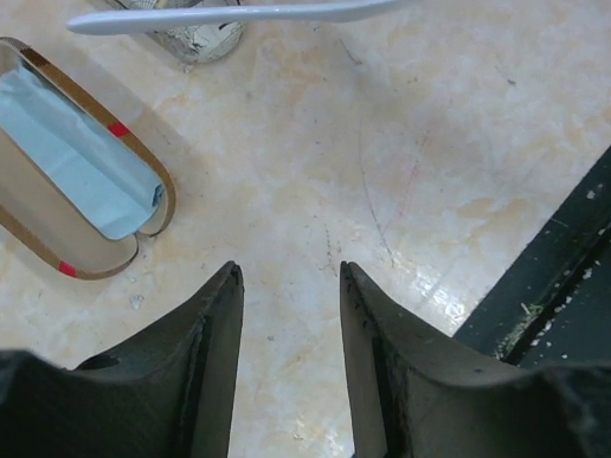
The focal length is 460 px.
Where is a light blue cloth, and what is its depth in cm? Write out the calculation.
Pixel: (102, 178)
Edges: (1, 77), (144, 220)
Span in the image = √((144 − 1)² + (220 − 77)²) = 202 px
True span ≈ 13.1 cm
Distance from the camera = focal length × true span ÷ span in the image = 460 × 13.1 ÷ 202 = 29.8 cm
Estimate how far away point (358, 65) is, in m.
0.346
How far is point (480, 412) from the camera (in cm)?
4.4
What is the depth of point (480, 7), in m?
0.365
